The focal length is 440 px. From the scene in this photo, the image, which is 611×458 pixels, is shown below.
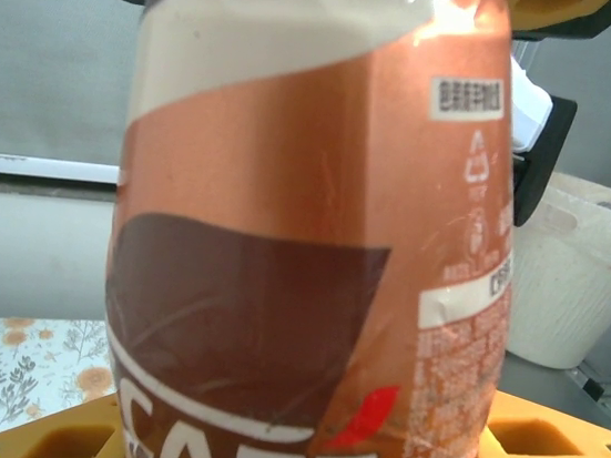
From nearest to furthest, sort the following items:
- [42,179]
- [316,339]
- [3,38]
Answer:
[316,339] < [3,38] < [42,179]

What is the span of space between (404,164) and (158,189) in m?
0.028

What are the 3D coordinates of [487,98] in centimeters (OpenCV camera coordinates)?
(2.1, -1.5, 5.2)

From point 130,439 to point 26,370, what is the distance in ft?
2.001

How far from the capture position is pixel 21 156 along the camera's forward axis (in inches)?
24.84

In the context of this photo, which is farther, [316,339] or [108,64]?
[108,64]

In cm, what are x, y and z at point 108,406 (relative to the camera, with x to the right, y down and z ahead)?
(-3.6, 3.2, 7.6)

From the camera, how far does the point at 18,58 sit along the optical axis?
1.878 ft

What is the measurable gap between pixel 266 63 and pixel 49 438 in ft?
0.215

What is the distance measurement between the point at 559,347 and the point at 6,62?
3.181 feet

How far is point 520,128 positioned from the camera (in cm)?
37.3

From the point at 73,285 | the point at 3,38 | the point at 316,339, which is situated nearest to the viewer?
the point at 316,339

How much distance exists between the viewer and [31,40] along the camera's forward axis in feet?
1.857

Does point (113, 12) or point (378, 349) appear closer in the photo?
point (378, 349)

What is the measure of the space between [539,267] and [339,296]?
2.588 ft

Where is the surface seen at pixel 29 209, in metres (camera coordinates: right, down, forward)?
(-0.439, -0.032, 0.673)

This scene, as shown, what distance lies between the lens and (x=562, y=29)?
0.296ft

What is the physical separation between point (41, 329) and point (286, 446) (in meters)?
0.691

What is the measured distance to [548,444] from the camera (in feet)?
0.223

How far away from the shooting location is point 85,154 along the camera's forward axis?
0.652 m

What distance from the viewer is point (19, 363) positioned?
55.1 centimetres

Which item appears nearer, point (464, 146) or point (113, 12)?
point (464, 146)

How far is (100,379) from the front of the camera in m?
0.556
